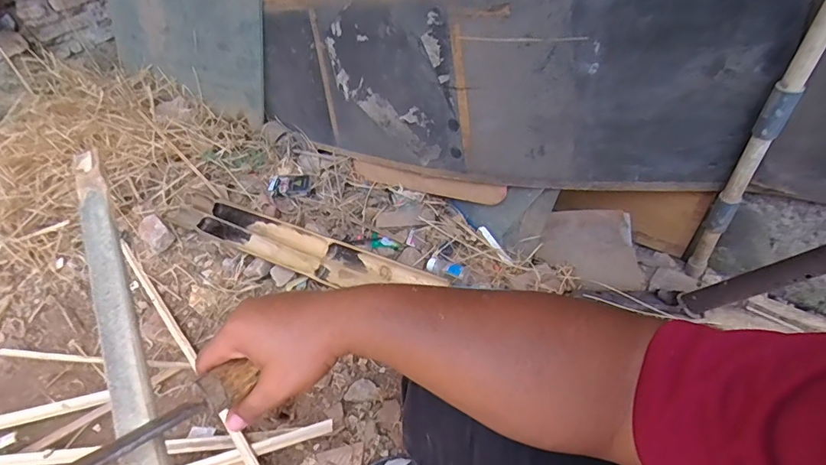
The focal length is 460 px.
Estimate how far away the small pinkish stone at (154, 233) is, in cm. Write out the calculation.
Edge pixels: (142, 219), (168, 248)
Physical span ≈ 9.4 cm
Apparent span = √((168 - 142)² + (248 - 219)²) = 39 px
Depth = focal length · physical span / apparent span = 460 · 9.4 / 39 = 110.9 cm
